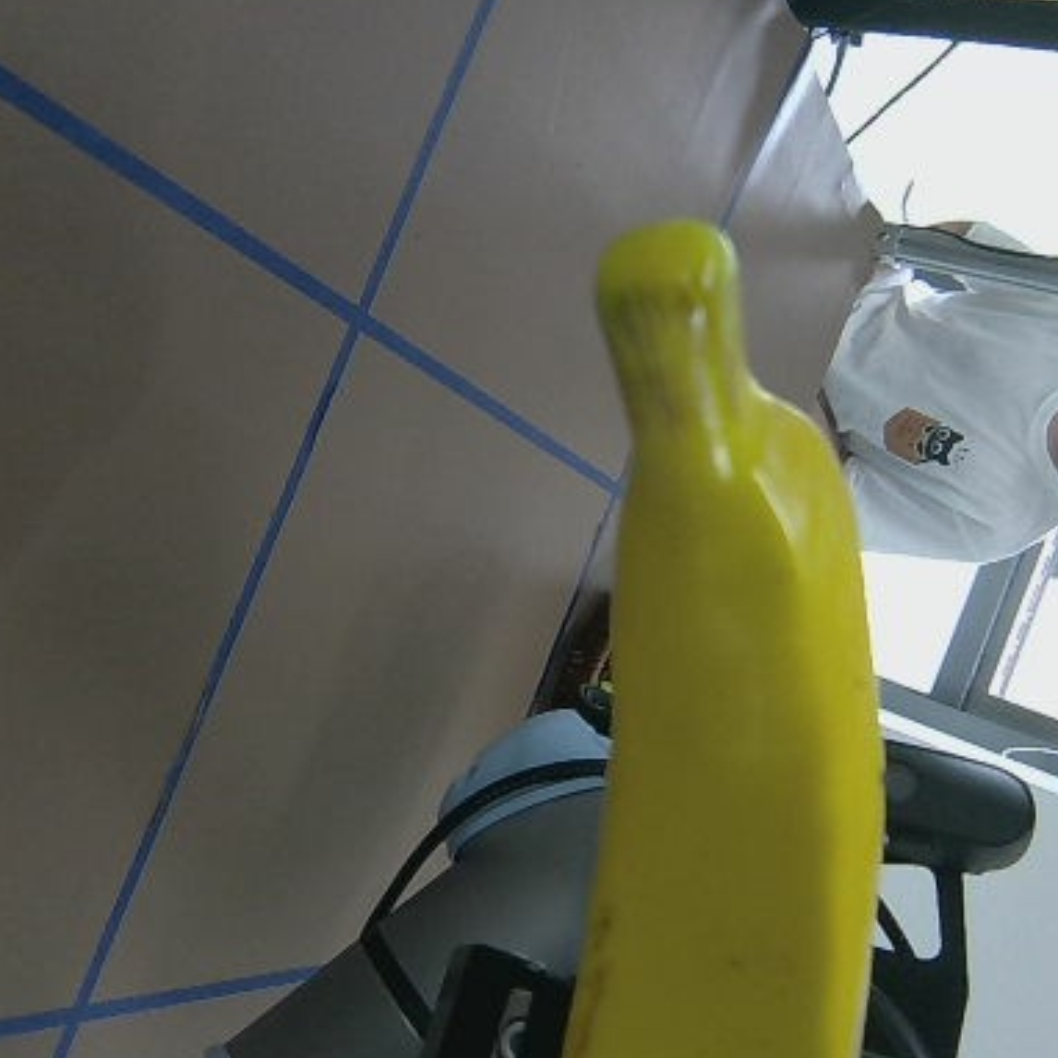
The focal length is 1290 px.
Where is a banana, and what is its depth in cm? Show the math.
Location: (721, 984)
Opposite edges: (620, 713), (877, 728)
Size in pixels = √((877 - 620)² + (728 - 713)²) = 257 px
Real size ≈ 2.4 cm
Distance = focal length · real size / size in pixels = 1290 · 2.4 / 257 = 12.0 cm
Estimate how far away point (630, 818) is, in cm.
12.3
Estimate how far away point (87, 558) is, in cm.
57.5
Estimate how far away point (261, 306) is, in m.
0.615
